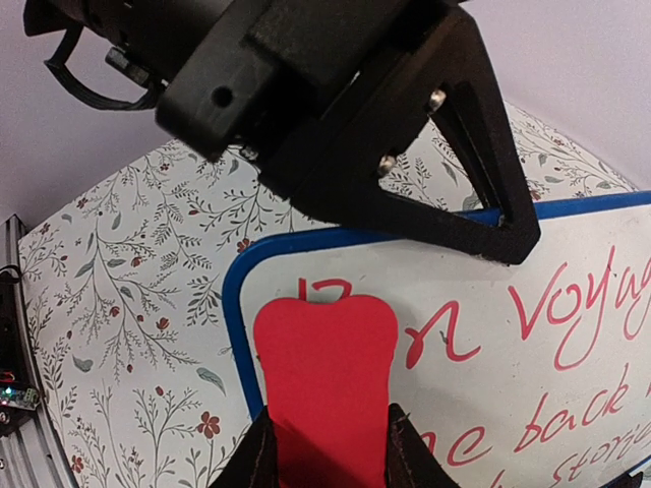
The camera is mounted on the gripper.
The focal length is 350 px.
Q: Which lies at a shorter distance from the camera: the red eraser at (326, 376) or the spot at pixel (91, 359)?
[a] the red eraser at (326, 376)
[b] the spot at pixel (91, 359)
A: [a] the red eraser at (326, 376)
Q: quick check: the spot at pixel (135, 273) or the spot at pixel (509, 31) closer to cam?
[a] the spot at pixel (509, 31)
[b] the spot at pixel (135, 273)
A: [b] the spot at pixel (135, 273)
Q: What's the depth of the spot at pixel (186, 53) in this frame?
[a] 3 cm
[b] 7 cm
A: [b] 7 cm
Q: How far do you reckon the red eraser at (326, 376) is from the spot at pixel (509, 31)?
[a] 240 cm
[b] 116 cm
[c] 57 cm
[d] 28 cm
A: [c] 57 cm
Q: Tell me how far into the scene the spot at pixel (211, 22) sits, measured from the camera.
[a] 3 cm
[b] 6 cm
A: [b] 6 cm
Q: If you measured from the camera, would the spot at pixel (134, 243) or the spot at pixel (208, 364) be closer?
[a] the spot at pixel (208, 364)
[b] the spot at pixel (134, 243)
A: [a] the spot at pixel (208, 364)
